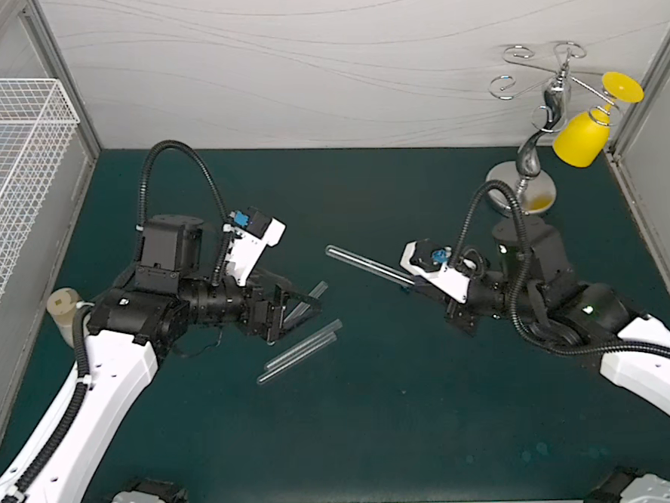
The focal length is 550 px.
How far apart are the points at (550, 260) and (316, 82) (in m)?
0.673
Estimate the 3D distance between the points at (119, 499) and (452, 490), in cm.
44.9
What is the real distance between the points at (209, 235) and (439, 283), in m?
0.281
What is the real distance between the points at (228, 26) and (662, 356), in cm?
86.1
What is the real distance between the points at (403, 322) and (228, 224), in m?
0.441
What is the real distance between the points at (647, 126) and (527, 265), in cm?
81.1
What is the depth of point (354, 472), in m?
0.807
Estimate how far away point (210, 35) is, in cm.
105.4
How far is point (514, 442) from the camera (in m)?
0.842
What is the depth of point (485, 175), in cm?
116.8
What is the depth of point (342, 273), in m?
0.774
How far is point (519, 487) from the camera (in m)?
0.814
